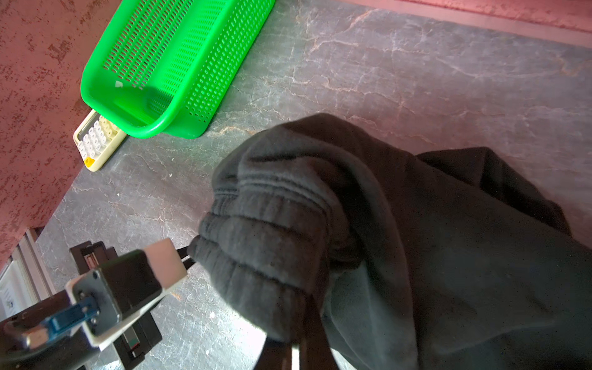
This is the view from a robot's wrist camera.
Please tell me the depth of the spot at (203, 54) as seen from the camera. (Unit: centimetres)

Somewhere near 27.5 cm.

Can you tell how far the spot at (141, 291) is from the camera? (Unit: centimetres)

I'd estimate 12.6 cm.

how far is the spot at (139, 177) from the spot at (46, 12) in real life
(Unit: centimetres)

It's about 32.3 cm.

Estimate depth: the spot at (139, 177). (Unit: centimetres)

Looks like 40.8 cm.

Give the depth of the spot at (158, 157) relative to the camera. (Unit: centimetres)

Maybe 40.2 cm.

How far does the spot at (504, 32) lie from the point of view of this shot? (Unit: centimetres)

Its depth is about 25.8 cm.

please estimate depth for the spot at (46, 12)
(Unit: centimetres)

The depth is 36.8 cm.

